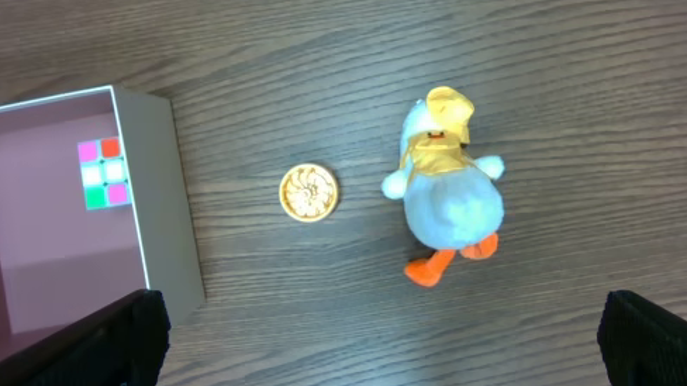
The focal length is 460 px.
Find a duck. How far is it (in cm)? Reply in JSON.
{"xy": [441, 181], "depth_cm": 34.6}
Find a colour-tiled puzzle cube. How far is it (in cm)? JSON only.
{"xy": [103, 165], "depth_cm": 36.9}
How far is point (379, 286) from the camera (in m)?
0.415
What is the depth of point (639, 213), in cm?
40.8
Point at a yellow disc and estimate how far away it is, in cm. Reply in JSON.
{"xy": [310, 188], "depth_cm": 39.6}
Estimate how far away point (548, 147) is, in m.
0.412
